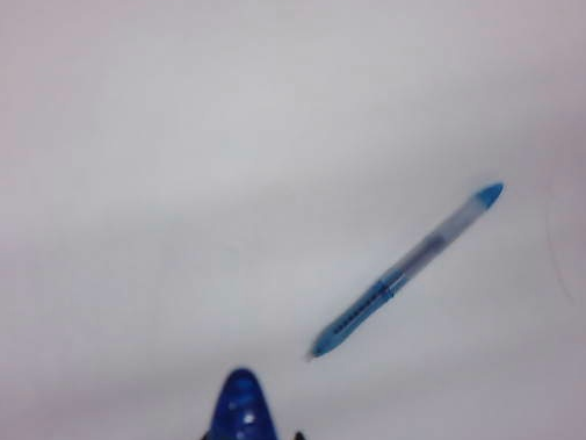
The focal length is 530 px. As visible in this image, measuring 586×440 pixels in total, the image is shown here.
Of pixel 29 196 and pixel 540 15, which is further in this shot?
pixel 540 15

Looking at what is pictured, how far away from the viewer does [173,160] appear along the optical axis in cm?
26.0

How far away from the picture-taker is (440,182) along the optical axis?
0.28 m

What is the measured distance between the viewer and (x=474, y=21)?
295mm

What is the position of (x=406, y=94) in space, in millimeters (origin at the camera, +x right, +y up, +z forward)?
(61, 67, 283)

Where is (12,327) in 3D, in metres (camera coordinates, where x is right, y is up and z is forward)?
(-0.127, -0.049, 0.240)

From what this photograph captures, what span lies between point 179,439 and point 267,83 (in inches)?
7.05

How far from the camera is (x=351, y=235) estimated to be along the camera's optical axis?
26.9 cm

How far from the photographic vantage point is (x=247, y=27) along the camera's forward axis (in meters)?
0.28

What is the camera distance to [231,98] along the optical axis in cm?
26.9

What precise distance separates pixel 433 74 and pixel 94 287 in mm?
205

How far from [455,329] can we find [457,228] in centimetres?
5.3

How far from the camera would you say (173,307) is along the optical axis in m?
0.25

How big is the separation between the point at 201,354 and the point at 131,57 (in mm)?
148

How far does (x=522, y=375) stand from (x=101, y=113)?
251 millimetres

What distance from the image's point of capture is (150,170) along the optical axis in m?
0.26

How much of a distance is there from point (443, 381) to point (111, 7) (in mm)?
249

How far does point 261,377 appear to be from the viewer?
253 millimetres

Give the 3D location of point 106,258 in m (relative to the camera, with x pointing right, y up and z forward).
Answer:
(-0.088, -0.018, 0.250)
